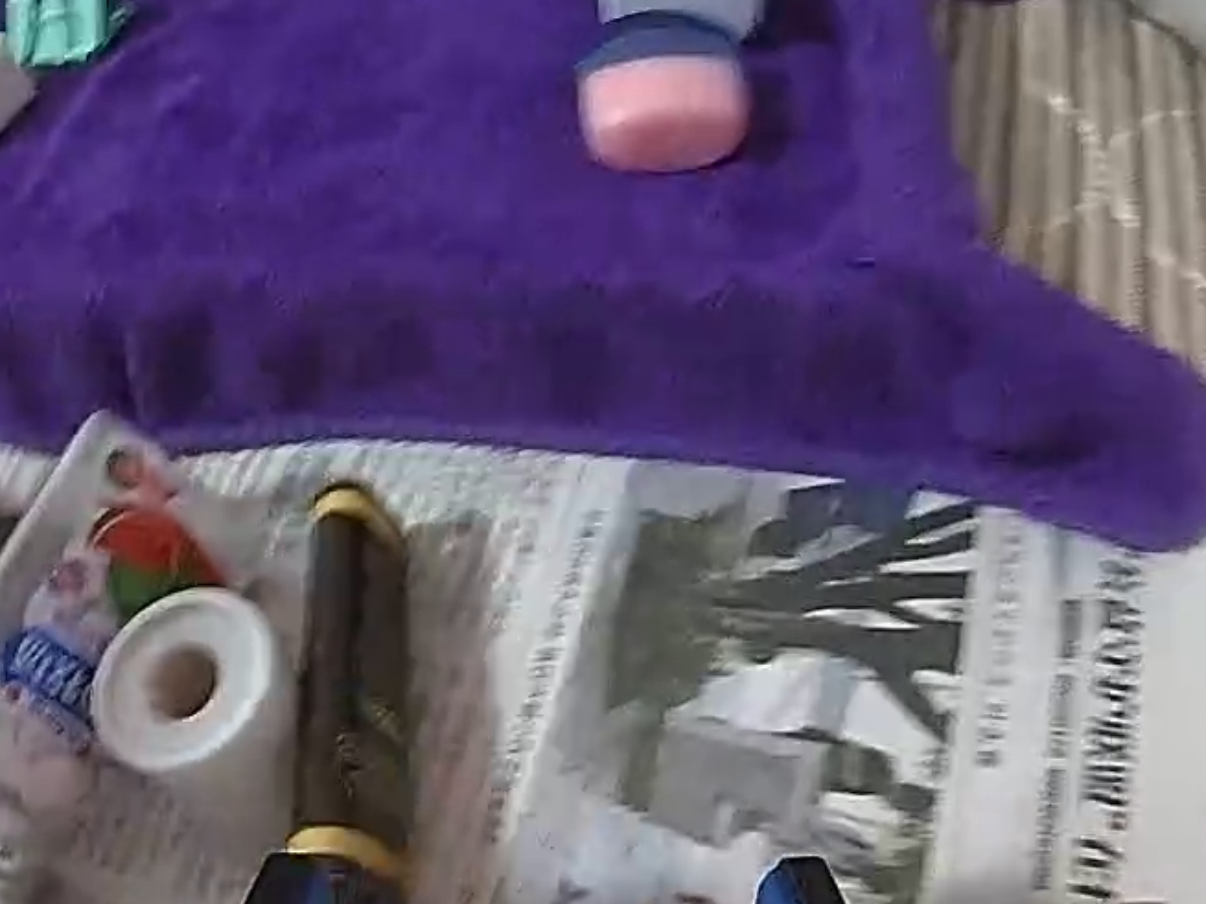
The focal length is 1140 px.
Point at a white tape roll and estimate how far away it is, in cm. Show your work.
Pixel: (188, 695)
Edges: (192, 590), (192, 812)
Size in pixels = 812 - 590 = 222 px
Physical size: about 3.3 cm
Depth = focal length * physical size / size in pixels = 1140 * 3.3 / 222 = 16.9 cm
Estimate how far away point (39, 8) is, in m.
0.300
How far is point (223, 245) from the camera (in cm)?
24.1
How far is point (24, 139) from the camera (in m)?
0.287
